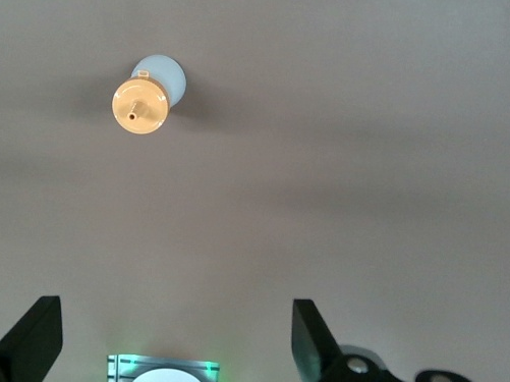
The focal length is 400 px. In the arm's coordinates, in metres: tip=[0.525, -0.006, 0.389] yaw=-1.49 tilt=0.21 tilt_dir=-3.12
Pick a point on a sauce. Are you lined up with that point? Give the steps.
Sauce: at (145, 104)
Going straight down, the gripper lands at: (198, 116)
Error right in the image ≈ -0.047 m
Error up in the image ≈ 0.045 m
Image right, in the arm's axes = (cos(yaw), sin(yaw)) = (cos(-1.49), sin(-1.49)) = (0.081, -0.997)
Image up, in the arm's axes = (-sin(yaw), cos(yaw)) = (0.997, 0.081)
Move = error right * image right + error up * image up = -0.047 * (0.081, -0.997) + 0.045 * (0.997, 0.081) = (0.041, 0.051) m
New position = tip + move = (0.525, -0.006) + (0.041, 0.051) = (0.566, 0.045) m
Distance to move = sqrt(0.041^2 + 0.051^2) = 0.065 m
Lined up (within 0.02 m)? 0.065 >= 0.02, so no
